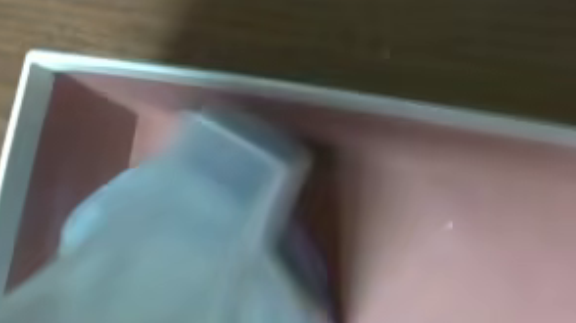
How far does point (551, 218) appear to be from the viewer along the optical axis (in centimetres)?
22.3

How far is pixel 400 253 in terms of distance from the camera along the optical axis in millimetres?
226

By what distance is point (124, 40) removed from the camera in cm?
23.8

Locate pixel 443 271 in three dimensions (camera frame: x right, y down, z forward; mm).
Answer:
(51, 37, 224)

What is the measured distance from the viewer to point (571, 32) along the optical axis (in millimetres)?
231

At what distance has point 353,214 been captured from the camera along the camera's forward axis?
0.228 metres

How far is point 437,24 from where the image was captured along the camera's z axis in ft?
0.764

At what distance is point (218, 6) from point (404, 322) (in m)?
0.131

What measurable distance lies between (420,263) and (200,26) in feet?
0.380

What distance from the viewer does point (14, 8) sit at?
0.241m

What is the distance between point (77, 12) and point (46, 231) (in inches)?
4.49

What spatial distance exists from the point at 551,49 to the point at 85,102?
15.8 cm

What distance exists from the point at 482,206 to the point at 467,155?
0.018 meters

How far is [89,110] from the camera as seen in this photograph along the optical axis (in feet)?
0.592

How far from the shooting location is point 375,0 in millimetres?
235

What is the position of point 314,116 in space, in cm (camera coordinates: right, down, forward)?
(0.6, -1.2, 17.2)

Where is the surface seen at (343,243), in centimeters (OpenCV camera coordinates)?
(1.8, 2.9, 22.7)

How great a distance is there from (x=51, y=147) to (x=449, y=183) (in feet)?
0.442
